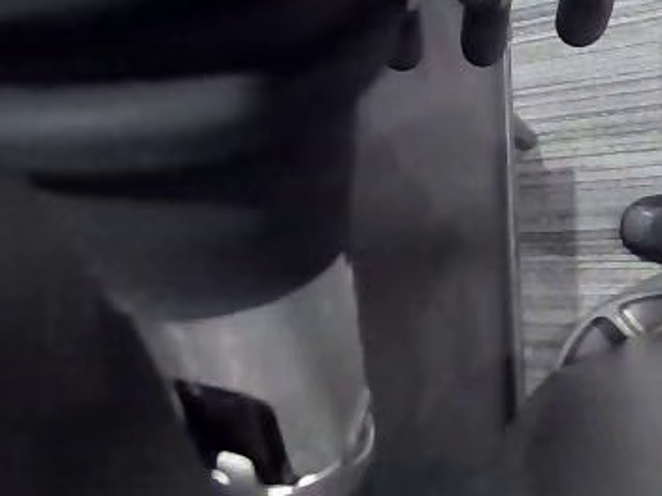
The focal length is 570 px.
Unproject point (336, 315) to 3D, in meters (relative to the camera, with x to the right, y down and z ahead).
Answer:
(0.001, 0.008, 0.073)

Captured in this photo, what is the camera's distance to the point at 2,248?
0.117 meters

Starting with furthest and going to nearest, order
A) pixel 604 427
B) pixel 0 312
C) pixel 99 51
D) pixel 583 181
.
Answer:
pixel 583 181
pixel 0 312
pixel 604 427
pixel 99 51

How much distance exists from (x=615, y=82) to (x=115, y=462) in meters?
0.604

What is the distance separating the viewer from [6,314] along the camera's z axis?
118mm

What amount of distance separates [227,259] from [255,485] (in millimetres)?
34

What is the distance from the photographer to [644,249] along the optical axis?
1.722 feet

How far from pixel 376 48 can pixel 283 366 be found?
39mm

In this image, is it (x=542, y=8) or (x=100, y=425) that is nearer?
(x=100, y=425)

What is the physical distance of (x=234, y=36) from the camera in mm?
51

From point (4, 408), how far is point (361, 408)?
7.4 centimetres

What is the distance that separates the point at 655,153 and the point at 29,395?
23.00 inches

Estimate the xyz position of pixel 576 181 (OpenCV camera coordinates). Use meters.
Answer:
(0.262, -0.071, 0.584)

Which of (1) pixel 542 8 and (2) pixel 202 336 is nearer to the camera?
(2) pixel 202 336

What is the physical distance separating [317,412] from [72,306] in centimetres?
7.2

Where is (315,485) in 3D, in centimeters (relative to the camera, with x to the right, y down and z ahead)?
(-0.2, 3.2, 8.0)

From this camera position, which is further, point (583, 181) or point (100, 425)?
point (583, 181)

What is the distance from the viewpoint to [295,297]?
0.067 m

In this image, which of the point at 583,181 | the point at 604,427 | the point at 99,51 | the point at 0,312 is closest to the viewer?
the point at 99,51

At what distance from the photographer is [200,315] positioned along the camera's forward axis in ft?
0.214

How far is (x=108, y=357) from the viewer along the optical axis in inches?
4.28

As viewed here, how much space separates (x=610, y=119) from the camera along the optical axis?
0.563 meters

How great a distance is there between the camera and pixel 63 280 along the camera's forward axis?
0.125 m
